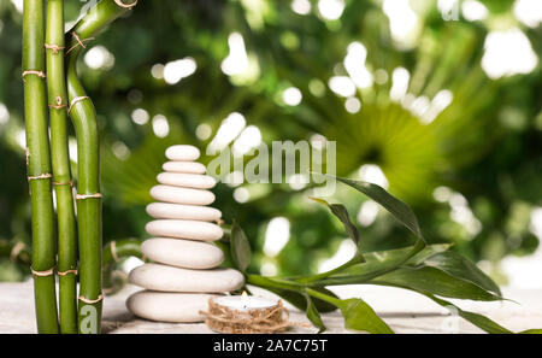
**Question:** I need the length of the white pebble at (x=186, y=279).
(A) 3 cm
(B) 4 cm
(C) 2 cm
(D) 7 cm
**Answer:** D

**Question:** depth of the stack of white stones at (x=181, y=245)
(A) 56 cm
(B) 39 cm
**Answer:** A

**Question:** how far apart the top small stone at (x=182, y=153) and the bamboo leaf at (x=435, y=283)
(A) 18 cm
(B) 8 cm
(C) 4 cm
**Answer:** A

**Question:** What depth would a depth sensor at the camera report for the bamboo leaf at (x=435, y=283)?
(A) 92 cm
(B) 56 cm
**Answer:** B

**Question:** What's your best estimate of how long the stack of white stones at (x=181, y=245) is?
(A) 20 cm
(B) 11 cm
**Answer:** B

